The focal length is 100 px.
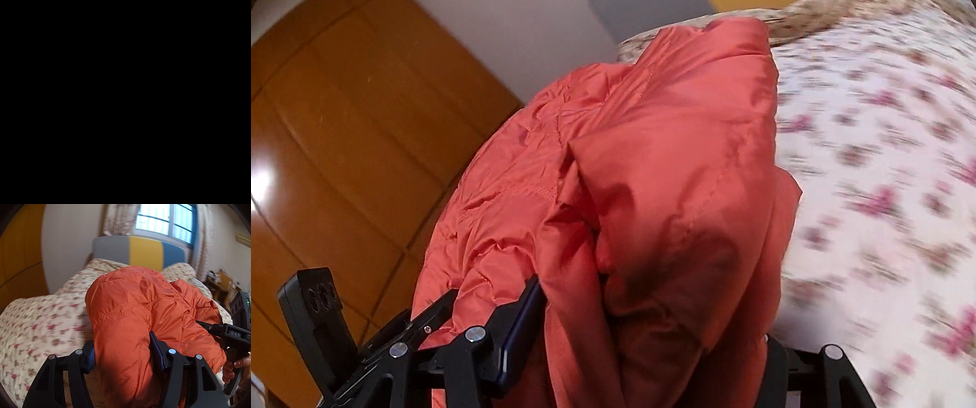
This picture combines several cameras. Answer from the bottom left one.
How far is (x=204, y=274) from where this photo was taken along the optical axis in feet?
3.486

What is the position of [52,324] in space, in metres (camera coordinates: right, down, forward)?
(-0.215, 0.044, 0.225)

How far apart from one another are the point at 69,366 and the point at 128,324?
0.066m

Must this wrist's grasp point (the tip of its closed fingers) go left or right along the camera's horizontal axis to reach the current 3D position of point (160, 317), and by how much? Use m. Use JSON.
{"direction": "right", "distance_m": 0.051}

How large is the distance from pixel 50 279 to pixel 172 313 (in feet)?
5.250

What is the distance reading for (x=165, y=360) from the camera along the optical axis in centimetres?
6.4

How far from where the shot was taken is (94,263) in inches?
30.59

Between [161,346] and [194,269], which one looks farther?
[194,269]

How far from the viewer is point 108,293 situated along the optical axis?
0.384 ft

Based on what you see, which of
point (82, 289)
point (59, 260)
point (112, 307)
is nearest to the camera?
point (112, 307)

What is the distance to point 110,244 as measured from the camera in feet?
2.473

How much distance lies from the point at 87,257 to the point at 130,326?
1.247m

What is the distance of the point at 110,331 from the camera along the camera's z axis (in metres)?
0.089

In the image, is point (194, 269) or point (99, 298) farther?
point (194, 269)

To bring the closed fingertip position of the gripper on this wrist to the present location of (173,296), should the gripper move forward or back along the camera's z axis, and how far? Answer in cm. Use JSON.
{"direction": "forward", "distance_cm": 3.5}

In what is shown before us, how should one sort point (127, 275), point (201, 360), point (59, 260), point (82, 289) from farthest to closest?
point (59, 260), point (82, 289), point (127, 275), point (201, 360)

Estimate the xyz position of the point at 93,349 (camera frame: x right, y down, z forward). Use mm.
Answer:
(-31, 38, 83)

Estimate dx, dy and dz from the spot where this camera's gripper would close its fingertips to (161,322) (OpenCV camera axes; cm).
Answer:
(5.2, -1.6, 0.2)

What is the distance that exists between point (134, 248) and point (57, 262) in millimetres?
1034

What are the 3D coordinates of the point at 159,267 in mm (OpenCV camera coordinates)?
(355, -436, 903)

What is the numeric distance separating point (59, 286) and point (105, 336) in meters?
1.516

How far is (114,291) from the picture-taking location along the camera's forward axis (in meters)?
0.118

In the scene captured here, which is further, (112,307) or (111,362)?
(112,307)

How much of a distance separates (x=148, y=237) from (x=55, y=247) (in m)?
1.181

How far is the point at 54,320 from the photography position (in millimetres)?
237

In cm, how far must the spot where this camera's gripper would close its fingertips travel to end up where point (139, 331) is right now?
4.1

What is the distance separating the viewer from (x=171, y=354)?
66 millimetres
